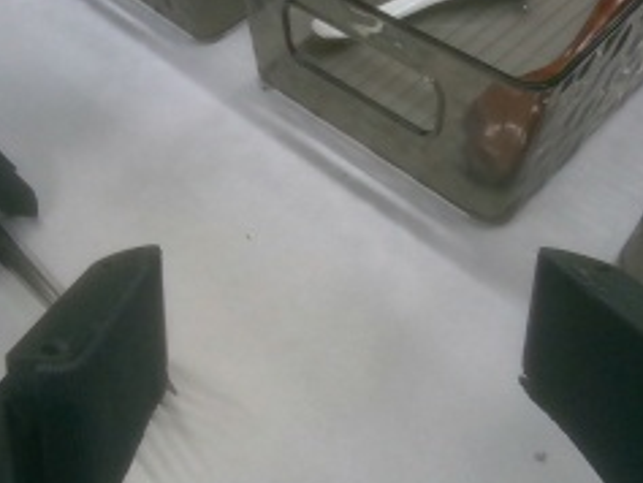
[request] Of point [554, 316] and point [614, 202], is the latter farther from the camera? (Y/N)
[reply] Y
[request] From this vantage point, how far off is point [172, 351]? Round it.
[reply] Around 0.23m
[request] Which is farther away in this picture, point [435, 473] or point [571, 142]?
[reply] Point [571, 142]
[request] What's the distance to point [389, 31] from the camera position? Round it.
[reply] Around 0.21m
[request] Tell me if point [23, 50] is beyond 0.63m from the camera. (Y/N)
[reply] N
[request] Point [23, 50] from point [435, 473], distance? Round it.
[reply] Around 0.32m
